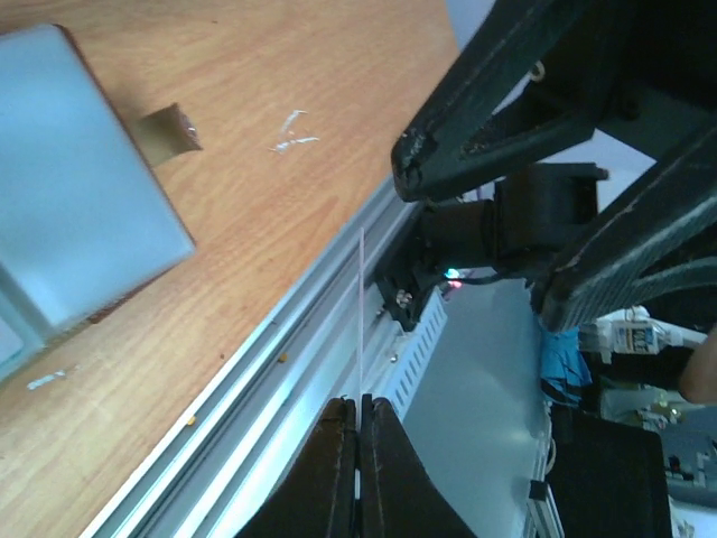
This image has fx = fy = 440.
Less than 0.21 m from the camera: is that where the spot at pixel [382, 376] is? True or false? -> false
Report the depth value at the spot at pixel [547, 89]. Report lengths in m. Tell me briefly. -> 0.122 m.
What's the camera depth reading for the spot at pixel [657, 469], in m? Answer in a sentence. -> I'd estimate 1.208 m.
